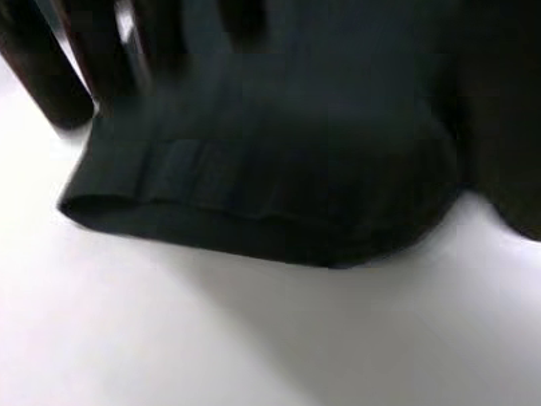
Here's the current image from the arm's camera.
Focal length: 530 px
Which is closest to the camera between pixel 151,255 and pixel 472,346? Return JSON. -> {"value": "pixel 472,346"}
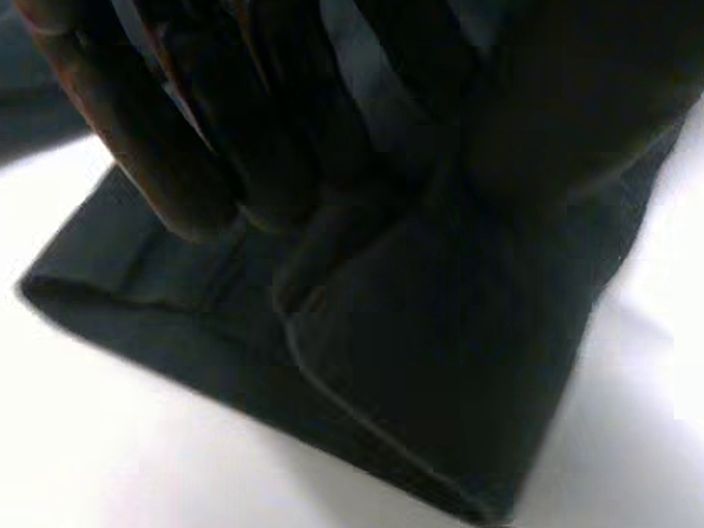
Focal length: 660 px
Which is closest to the camera between pixel 74,124 and pixel 571,428? Return JSON. -> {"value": "pixel 571,428"}
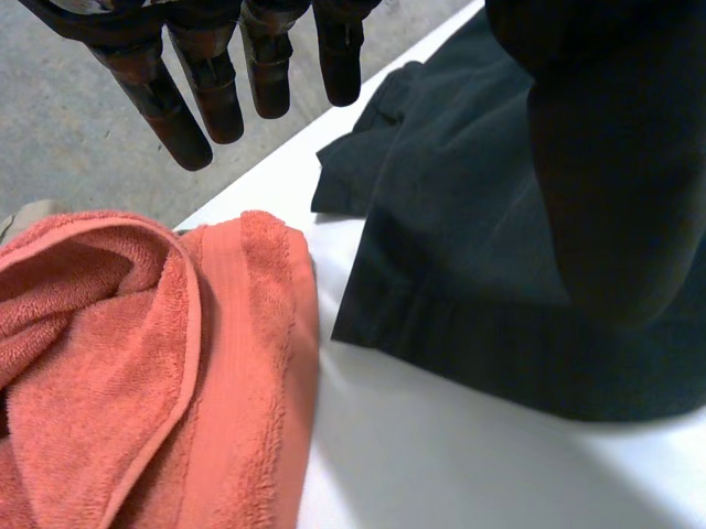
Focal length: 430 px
Which is closest to the camera between pixel 288,492 and the orange towel @ 134,364? Return JSON. -> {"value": "pixel 288,492"}
